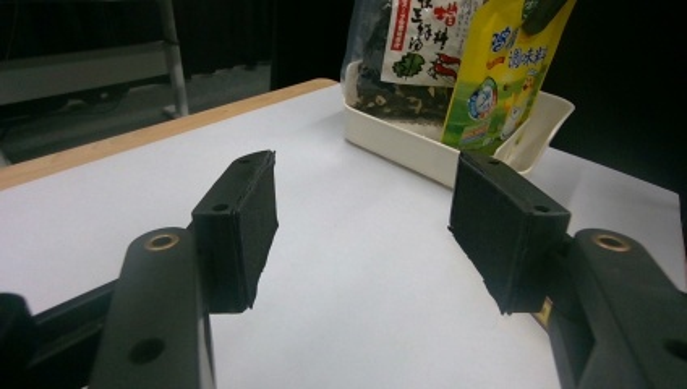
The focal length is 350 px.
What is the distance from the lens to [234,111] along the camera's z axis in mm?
509

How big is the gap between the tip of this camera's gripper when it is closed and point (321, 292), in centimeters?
16.9

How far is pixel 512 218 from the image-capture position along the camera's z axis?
0.263 feet

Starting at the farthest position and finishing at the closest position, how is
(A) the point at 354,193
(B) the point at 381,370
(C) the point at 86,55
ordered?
(C) the point at 86,55 > (A) the point at 354,193 > (B) the point at 381,370

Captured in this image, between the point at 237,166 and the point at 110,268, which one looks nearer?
the point at 237,166

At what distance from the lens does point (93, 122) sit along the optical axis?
5.600ft

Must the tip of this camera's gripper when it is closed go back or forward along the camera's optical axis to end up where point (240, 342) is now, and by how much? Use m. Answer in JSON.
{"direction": "forward", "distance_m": 0.111}

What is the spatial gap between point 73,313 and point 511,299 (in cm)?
9.2

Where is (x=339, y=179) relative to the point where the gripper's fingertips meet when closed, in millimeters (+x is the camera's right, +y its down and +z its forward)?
(-9, -13, 275)

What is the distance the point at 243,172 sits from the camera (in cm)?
9.4

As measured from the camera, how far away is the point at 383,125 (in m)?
0.397

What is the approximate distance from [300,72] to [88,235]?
4.306 feet

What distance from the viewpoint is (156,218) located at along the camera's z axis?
0.981 feet

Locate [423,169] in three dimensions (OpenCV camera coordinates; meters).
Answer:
(0.090, -0.029, 0.394)

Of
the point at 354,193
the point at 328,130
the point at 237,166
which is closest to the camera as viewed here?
the point at 237,166

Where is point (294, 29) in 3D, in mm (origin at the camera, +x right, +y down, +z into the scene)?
(-194, -649, 1377)

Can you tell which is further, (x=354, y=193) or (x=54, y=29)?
(x=54, y=29)

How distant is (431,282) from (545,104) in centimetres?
28.0

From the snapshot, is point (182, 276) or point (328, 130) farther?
point (328, 130)

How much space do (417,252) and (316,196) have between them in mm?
112

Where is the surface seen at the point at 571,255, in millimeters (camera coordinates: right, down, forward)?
(47, 12, 72)

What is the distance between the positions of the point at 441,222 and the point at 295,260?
0.487 ft

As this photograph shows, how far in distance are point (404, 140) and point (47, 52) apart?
6.064 feet

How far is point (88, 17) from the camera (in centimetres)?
157.3

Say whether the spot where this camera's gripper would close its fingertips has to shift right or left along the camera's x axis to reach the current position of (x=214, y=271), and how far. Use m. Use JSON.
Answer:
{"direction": "left", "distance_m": 0.034}

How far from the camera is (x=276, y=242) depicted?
0.961 ft

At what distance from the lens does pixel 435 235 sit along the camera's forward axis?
32.5 cm
